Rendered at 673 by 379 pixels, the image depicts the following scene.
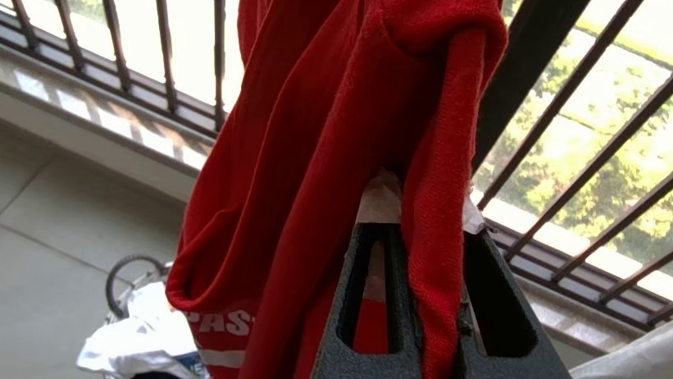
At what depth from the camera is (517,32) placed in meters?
0.816

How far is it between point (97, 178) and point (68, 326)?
43.4cm

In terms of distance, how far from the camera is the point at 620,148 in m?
0.885

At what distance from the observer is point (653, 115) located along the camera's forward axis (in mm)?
825

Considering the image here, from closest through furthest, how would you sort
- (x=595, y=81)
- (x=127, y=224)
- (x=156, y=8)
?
(x=595, y=81) → (x=156, y=8) → (x=127, y=224)

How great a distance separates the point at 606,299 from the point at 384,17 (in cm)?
125.6

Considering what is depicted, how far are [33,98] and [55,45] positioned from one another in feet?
0.506

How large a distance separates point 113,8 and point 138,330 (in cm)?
68.2

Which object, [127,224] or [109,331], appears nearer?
[109,331]

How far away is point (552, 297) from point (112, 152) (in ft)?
3.778

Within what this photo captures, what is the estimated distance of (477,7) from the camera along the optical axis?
4.15 inches

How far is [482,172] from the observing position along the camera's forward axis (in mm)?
1121

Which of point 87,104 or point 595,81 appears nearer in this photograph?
point 595,81

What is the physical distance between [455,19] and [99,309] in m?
1.393

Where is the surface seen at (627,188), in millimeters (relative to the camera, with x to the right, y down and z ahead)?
(548, -3, 963)

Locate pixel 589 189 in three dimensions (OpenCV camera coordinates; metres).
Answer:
(0.492, 0.000, 0.999)

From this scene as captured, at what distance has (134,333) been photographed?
3.257ft

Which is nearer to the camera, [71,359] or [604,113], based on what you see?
[604,113]

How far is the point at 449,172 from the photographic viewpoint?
10.2 centimetres

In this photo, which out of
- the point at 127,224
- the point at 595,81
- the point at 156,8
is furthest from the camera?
the point at 127,224

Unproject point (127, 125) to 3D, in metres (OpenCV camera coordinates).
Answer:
(-0.501, -0.155, 1.328)

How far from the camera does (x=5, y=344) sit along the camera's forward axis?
1247 millimetres

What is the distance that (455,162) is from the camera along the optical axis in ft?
0.336
